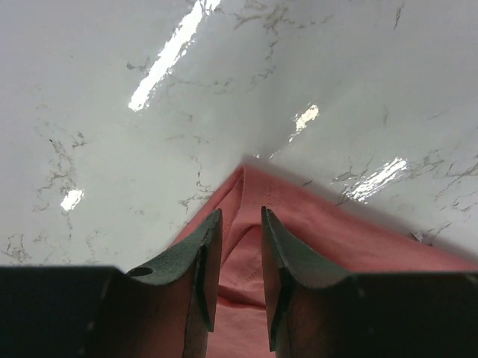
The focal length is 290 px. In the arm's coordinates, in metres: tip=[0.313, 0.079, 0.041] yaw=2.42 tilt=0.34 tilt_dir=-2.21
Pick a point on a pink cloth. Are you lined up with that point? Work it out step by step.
Pink cloth: pixel (359, 245)
Where the gripper would land: (241, 189)
Gap right in the picture ~ 0.080 m
Gap up in the picture ~ -0.049 m
Picture right, in the arm's axes = (cos(yaw), sin(yaw)) = (cos(2.42), sin(2.42)) = (-0.751, 0.661)
Picture up, in the arm's axes = (-sin(yaw), cos(yaw)) = (-0.661, -0.751)
Move = gap right * picture right + gap up * picture up = 0.080 * (-0.751, 0.661) + (-0.049) * (-0.661, -0.751) = (-0.028, 0.090) m
New position = tip + move = (0.313, 0.079) + (-0.028, 0.090) = (0.285, 0.169) m
Distance to move = sqrt((-0.028)**2 + 0.090**2) = 0.094 m
Lined up (within 0.02 m)? 0.094 >= 0.02, so no
